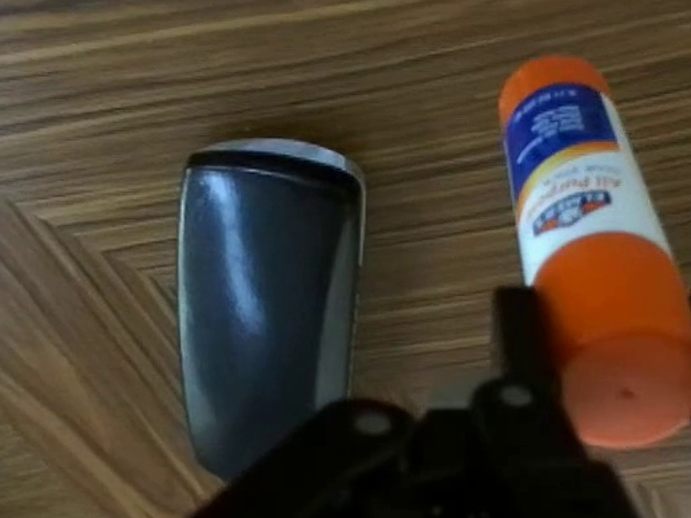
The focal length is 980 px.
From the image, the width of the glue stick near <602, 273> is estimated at 2.6 centimeters.
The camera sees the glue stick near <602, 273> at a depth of 16.0 centimeters.
